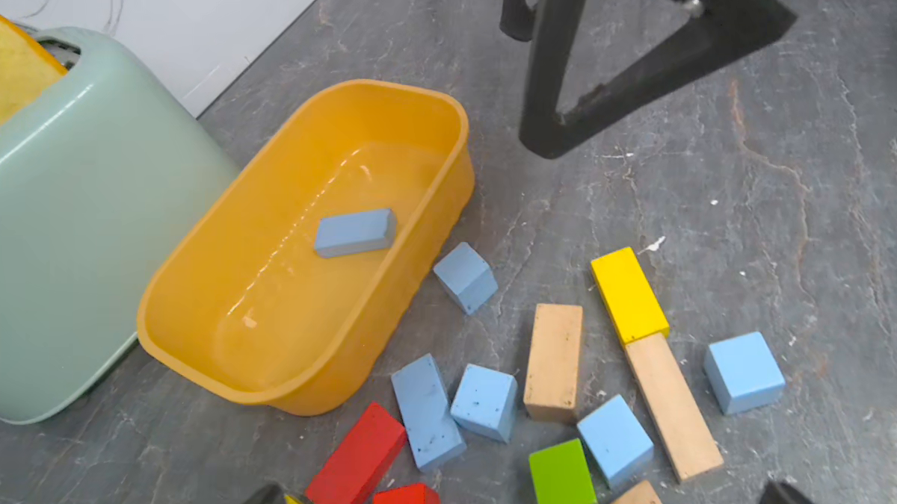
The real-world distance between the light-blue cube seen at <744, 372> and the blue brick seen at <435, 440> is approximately 18.0 cm.
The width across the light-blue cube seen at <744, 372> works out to 3.6 cm.
